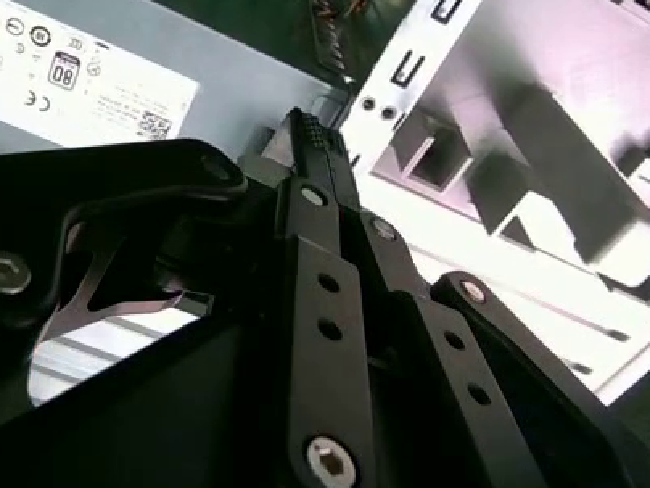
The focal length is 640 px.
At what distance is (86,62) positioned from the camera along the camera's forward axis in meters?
0.196

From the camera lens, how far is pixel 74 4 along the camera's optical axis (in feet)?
0.608

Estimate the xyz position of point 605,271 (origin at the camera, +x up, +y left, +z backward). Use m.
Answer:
(-0.011, -0.116, -0.278)

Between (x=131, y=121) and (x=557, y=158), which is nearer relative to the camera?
(x=131, y=121)

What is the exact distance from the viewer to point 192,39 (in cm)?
19.5

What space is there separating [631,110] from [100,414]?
1.291 ft

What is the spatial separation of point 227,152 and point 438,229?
24.9 centimetres

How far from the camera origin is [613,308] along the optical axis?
0.493 m

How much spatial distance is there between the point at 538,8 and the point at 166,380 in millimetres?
338

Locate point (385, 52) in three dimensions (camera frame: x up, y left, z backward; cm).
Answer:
(5.6, -1.8, -18.6)

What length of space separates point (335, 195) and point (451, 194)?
11.65 inches

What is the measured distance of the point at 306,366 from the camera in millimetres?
77

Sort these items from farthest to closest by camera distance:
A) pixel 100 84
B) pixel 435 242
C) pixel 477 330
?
pixel 435 242
pixel 100 84
pixel 477 330

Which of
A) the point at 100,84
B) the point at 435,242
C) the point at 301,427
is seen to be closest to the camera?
the point at 301,427

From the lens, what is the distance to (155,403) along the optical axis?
2.81 inches

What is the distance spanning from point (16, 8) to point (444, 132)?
0.840 feet

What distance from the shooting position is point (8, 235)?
7.7cm

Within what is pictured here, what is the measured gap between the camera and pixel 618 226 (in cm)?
26.8

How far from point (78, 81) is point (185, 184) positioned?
11.6cm

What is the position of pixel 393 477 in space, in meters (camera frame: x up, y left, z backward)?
(-0.028, -0.008, -0.079)

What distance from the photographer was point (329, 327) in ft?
0.288

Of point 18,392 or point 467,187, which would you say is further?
point 467,187
